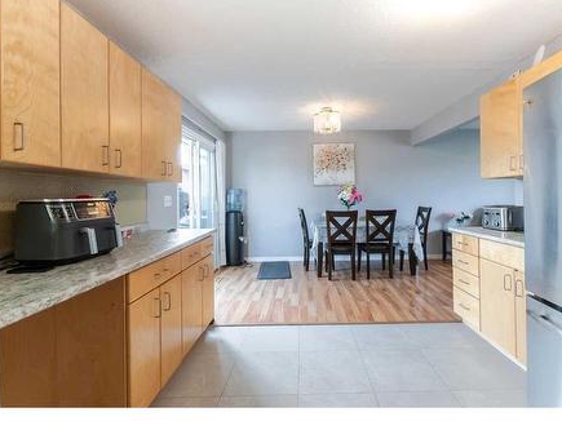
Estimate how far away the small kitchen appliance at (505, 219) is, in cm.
270.7
